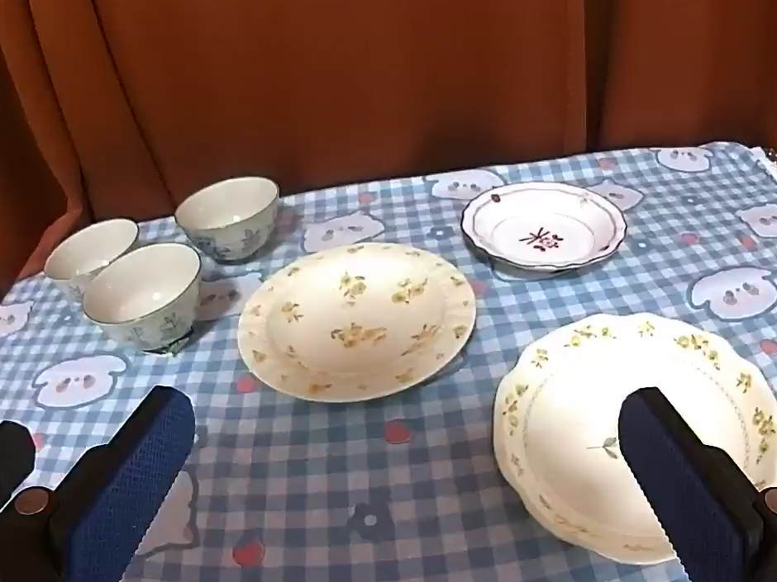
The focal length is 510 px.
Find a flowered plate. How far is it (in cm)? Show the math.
Position in the image: (541, 226)
Endpoints: (462, 227), (626, 227)
Size in the image = 626 − 462 = 164 px
Actual size ≈ 17.5 cm
Depth = focal length × actual size ÷ size in the image = 510 × 17.5 ÷ 164 = 54.4 cm
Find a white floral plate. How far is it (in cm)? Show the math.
Position in the image: (370, 319)
Endpoints: (238, 339), (475, 306)
Size in the image = √((475 − 238)² + (339 − 306)²) = 239 px
Actual size ≈ 20.3 cm
Depth = focal length × actual size ÷ size in the image = 510 × 20.3 ÷ 239 = 43.3 cm
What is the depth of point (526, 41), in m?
0.597
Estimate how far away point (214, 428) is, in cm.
37.2
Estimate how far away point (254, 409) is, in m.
0.388
